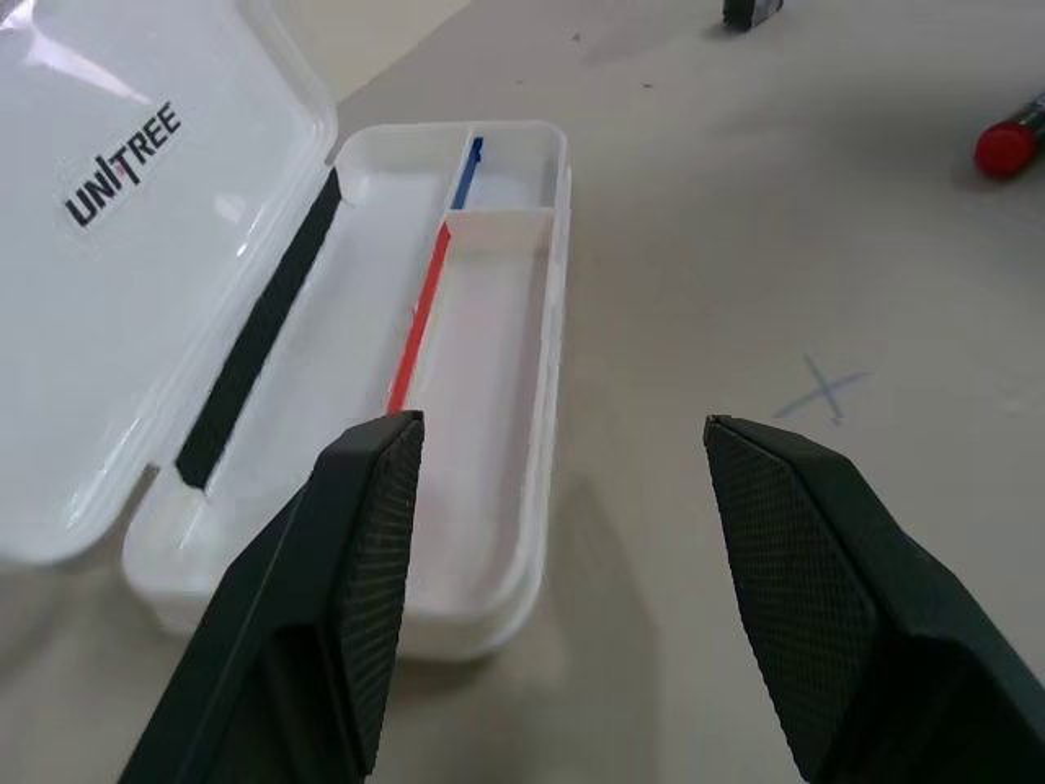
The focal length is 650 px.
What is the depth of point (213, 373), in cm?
17.9
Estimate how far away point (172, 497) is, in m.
0.163
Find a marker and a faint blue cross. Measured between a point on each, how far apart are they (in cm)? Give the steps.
Marker: at (1006, 147), depth ≈ 22.2 cm
Faint blue cross: at (825, 391), depth ≈ 17.5 cm
Offset in the image plane ≈ 12.1 cm
Depth offset = 22.2 − 17.5 = 4.7 cm
Straight-line distance = √(offset in the image plane² + depth offset²) = √(12.1² + 4.7²) = 13.0 cm
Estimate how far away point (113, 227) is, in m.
0.158
